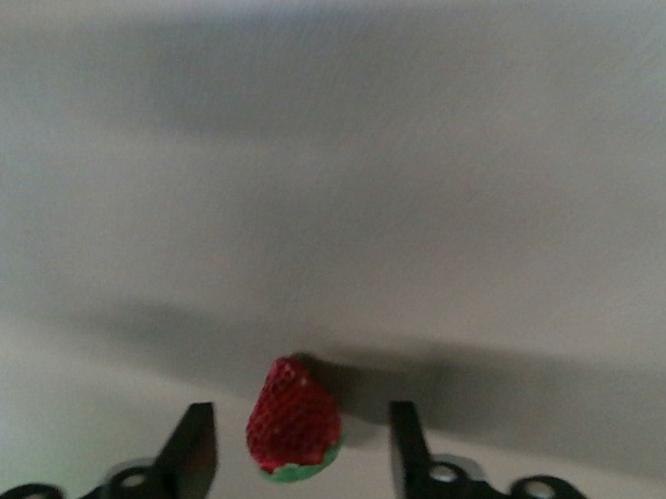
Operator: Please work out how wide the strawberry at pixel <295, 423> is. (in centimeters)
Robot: 2.9
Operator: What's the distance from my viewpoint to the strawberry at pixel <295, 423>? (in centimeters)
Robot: 16.0
